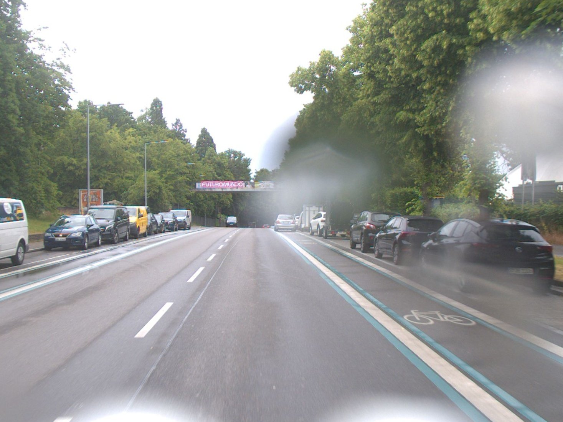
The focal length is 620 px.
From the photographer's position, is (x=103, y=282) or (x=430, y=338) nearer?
(x=430, y=338)

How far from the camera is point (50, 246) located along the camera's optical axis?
86.7ft

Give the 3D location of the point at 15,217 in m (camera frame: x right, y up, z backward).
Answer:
(-7.97, -0.19, -18.33)

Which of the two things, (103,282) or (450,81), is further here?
(450,81)

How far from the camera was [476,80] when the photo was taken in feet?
65.5

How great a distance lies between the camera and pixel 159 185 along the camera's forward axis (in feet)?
243

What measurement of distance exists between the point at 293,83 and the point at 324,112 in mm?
2410

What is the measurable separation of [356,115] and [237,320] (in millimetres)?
25963

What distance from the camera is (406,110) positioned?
89.4ft

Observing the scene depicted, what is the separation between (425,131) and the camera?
2503cm

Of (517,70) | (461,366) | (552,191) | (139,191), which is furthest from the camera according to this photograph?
(139,191)

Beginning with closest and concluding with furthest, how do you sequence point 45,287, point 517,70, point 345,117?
1. point 45,287
2. point 517,70
3. point 345,117

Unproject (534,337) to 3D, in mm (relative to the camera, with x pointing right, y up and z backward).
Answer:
(3163, -1512, -7866)

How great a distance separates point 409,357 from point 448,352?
50cm

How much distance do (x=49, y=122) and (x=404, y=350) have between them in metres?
43.1

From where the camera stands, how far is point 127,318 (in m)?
8.86

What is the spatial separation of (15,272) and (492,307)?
12.1 m

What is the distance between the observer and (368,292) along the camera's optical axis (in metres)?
12.0

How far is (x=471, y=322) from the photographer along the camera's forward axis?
885cm

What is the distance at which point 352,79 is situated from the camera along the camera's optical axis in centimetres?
3679

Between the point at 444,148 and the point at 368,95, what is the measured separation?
438cm

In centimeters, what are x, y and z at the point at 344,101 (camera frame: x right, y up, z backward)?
(355, 586, -3499)
